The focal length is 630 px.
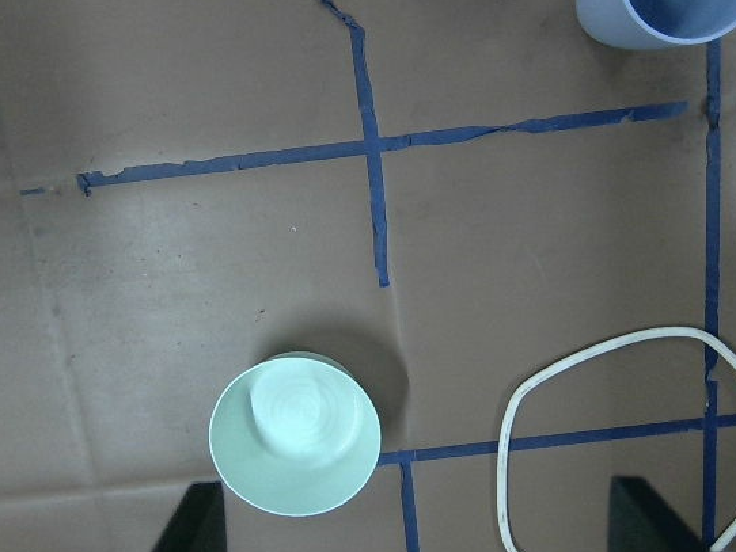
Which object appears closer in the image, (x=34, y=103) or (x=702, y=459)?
(x=34, y=103)

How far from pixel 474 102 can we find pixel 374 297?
15.4 cm

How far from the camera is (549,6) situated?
16.13 inches

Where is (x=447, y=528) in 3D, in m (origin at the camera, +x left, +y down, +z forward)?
(-0.063, 0.201, 0.503)

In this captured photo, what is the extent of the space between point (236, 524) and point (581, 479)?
0.898 feet

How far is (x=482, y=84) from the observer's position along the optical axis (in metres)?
0.42

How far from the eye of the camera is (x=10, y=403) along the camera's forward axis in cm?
47.9

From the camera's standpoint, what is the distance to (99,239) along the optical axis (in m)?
0.45

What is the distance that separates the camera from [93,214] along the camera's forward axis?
0.44 meters

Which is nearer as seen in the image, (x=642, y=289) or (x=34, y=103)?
(x=34, y=103)

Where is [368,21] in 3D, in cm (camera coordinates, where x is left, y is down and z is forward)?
(0.0, -16.9, 41.2)

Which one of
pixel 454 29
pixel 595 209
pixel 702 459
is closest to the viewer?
pixel 454 29

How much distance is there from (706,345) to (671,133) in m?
0.16

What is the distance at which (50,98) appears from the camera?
1.392 ft

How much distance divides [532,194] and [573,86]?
7.7cm

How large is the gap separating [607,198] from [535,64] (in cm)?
10.7

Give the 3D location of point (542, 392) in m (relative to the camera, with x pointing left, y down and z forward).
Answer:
(-0.131, 0.088, 0.474)

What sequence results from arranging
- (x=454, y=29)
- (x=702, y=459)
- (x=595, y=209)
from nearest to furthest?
(x=454, y=29) < (x=595, y=209) < (x=702, y=459)

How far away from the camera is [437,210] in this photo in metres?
0.44

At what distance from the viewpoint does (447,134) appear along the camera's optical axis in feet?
1.41

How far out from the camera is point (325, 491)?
464 millimetres

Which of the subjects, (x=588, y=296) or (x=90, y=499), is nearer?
(x=588, y=296)

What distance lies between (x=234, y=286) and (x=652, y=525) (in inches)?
14.50
